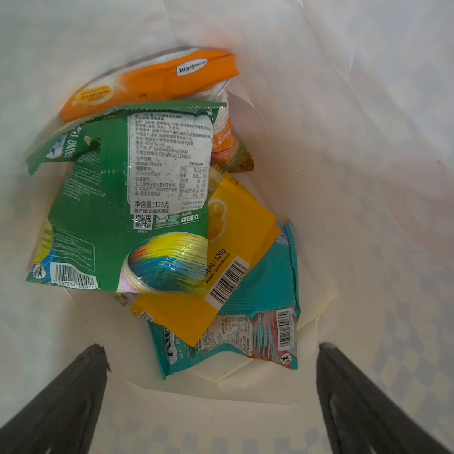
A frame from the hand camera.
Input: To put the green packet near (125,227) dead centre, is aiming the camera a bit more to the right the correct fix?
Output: no
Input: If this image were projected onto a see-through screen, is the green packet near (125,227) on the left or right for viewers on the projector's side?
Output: left
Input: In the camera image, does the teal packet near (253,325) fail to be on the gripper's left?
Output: yes
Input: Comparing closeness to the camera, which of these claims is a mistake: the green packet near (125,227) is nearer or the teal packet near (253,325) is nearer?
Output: the teal packet is nearer
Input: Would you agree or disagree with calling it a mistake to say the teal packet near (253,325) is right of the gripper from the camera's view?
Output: disagree
